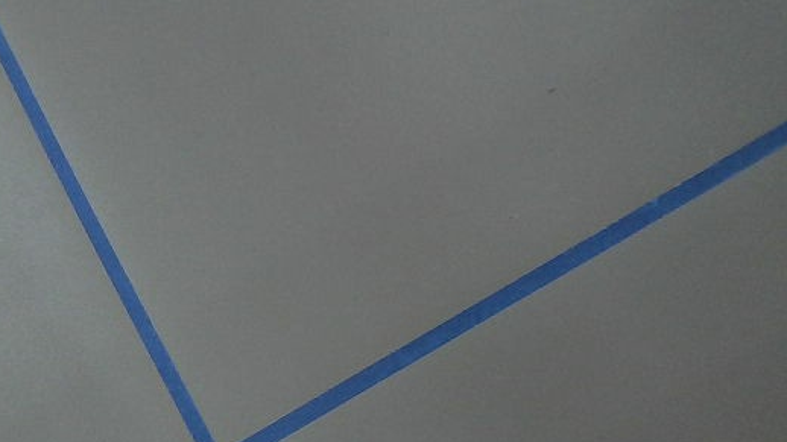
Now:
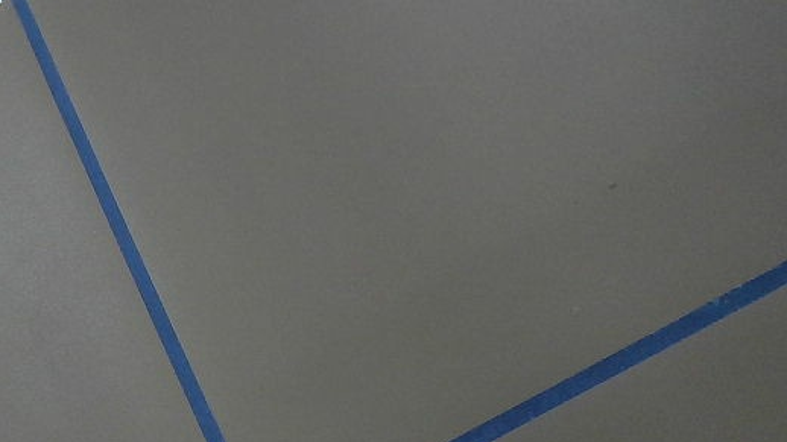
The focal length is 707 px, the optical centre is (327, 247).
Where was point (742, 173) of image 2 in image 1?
[680, 71]
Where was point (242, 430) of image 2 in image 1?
[189, 351]
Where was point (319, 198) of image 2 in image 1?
[258, 115]
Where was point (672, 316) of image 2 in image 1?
[611, 218]
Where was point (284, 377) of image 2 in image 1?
[229, 297]
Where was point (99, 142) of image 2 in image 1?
[32, 67]
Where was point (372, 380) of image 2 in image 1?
[317, 296]
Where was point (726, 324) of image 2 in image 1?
[664, 223]
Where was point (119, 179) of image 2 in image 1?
[54, 106]
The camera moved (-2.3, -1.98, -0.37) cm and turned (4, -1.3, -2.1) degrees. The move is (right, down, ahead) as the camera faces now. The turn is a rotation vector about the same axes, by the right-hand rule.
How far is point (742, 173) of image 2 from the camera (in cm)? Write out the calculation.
Match in image 1: (680, 71)
Lens distortion: small
Corrected for the turn = (680, 71) rotated by (-4, 1.3, 2.1) degrees = (700, 134)
Shift in x = 700 - 742 = -42 px
Pixels from centre = 700 - 327 = 373 px
Depth = (focal length * move right - pixels from centre * move ahead) / shift = (707 * (-2.3) - 373 * (-0.37)) / (-42) = (-1626.1 - (-138.01)) / (-42) = -1488.09 / (-42) = 35.4 cm
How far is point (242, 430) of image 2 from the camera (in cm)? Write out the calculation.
Match in image 1: (189, 351)
Lens distortion: small
Corrected for the turn = (189, 351) rotated by (-4, 1.3, 2.1) degrees = (199, 397)
Shift in x = 199 - 242 = -43 px
Pixels from centre = 199 - 327 = -128 px
Depth = (focal length * move right - pixels from centre * move ahead) / shift = (707 * (-2.3) - (-128) * (-0.37)) / (-43) = (-1626.1 - 47.36) / (-43) = -1673.46 / (-43) = 38.9 cm
